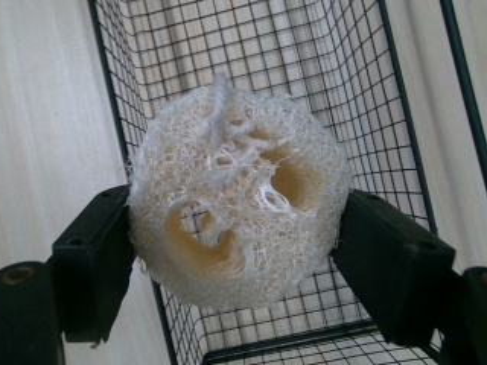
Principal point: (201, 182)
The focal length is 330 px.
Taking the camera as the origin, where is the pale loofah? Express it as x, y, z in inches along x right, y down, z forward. (0.3, -0.1, 2.9)
